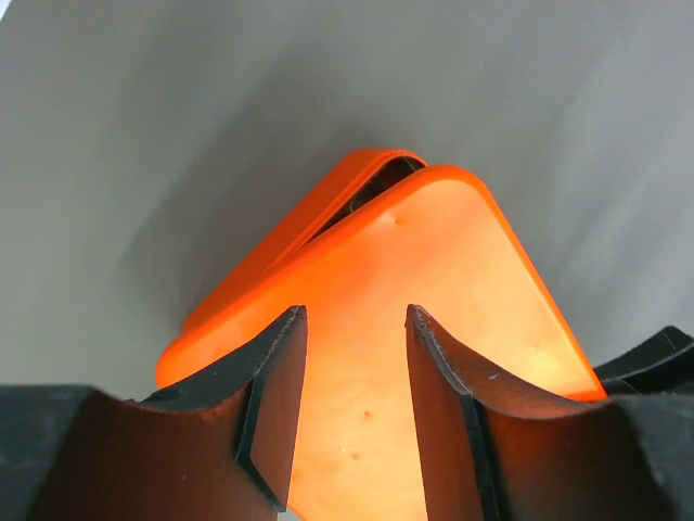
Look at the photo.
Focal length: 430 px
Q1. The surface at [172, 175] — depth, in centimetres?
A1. Roughly 24.6 centimetres.

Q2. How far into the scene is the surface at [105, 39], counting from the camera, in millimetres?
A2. Roughly 219 millimetres.

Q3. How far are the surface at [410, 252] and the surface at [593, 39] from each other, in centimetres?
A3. Roughly 26.3 centimetres.

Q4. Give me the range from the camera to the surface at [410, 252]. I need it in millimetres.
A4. Roughly 181 millimetres.

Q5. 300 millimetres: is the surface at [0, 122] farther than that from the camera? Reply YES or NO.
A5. NO.

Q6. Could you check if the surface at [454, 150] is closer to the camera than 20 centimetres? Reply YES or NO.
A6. NO.

